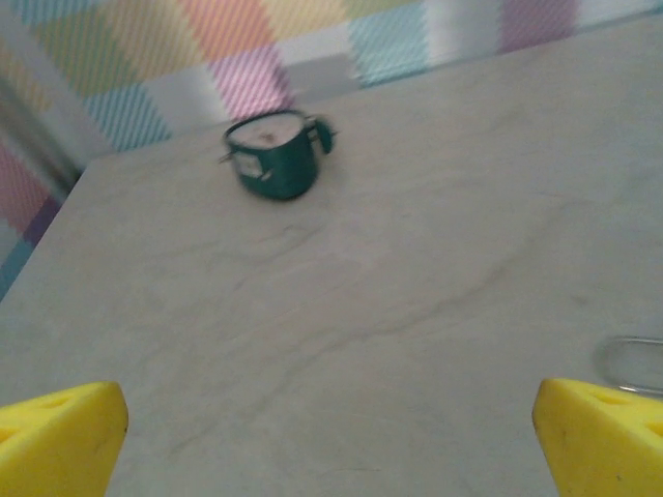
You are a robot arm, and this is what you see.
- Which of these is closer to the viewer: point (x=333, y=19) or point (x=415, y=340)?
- Point (x=415, y=340).
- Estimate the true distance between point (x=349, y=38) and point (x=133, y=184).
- Approximately 313 mm.
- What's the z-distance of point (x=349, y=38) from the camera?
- Approximately 479 mm.
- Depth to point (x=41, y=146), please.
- Approximately 535 mm.
